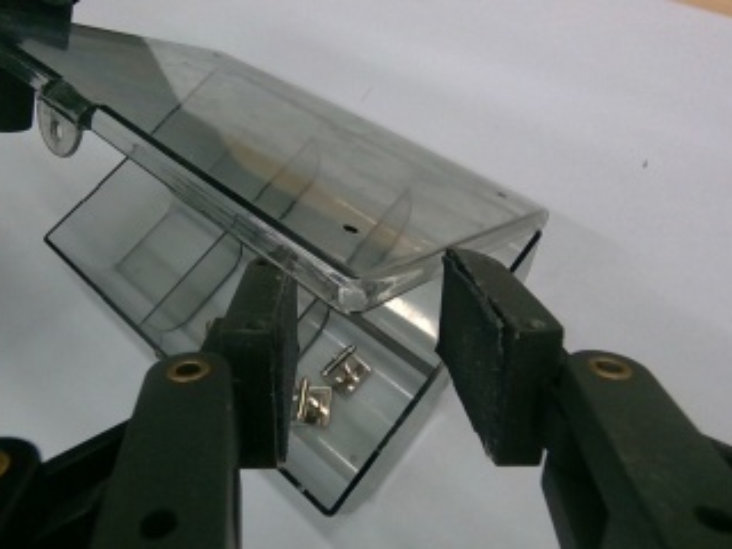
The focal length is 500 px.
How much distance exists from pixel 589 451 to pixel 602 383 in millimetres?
10

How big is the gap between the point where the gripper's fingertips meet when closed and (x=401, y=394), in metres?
0.105

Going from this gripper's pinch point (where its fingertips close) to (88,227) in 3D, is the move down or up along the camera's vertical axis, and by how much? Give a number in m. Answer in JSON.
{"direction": "up", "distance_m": 0.029}

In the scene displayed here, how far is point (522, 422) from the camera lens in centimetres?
7.7

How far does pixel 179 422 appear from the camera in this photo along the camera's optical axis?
0.058 metres

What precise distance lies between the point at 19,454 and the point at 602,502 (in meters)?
0.070

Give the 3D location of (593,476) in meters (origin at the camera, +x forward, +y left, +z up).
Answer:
(0.060, -0.027, -0.024)

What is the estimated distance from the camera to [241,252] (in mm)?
244

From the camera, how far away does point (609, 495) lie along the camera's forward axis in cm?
5.7

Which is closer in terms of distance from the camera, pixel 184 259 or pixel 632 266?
pixel 632 266

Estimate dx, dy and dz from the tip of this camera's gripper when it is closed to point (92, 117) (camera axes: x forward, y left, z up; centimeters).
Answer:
(2.4, 8.1, 5.1)

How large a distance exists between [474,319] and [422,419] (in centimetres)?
13.0

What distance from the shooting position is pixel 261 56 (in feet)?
1.063

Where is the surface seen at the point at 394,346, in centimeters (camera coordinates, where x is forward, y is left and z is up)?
(21.7, -1.2, -3.1)

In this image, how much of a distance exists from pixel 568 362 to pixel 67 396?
0.244 meters

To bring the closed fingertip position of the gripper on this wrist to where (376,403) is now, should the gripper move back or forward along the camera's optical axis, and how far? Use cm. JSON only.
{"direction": "forward", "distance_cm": 9.6}

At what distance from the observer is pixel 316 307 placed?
22.6cm

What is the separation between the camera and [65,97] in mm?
136

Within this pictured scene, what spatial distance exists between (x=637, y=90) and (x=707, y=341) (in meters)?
0.133

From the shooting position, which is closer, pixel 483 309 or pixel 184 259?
pixel 483 309

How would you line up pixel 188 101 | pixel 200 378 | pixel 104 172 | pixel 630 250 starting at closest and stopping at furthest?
pixel 200 378 < pixel 188 101 < pixel 630 250 < pixel 104 172

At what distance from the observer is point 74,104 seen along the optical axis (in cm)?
13.5

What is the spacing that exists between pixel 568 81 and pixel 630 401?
24.6 cm

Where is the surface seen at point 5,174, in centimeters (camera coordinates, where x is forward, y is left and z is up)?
(31.4, 23.7, 6.6)

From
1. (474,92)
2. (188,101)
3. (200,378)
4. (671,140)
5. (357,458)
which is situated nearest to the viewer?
(200,378)

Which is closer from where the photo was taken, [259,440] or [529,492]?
[259,440]

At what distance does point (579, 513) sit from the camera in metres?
0.065
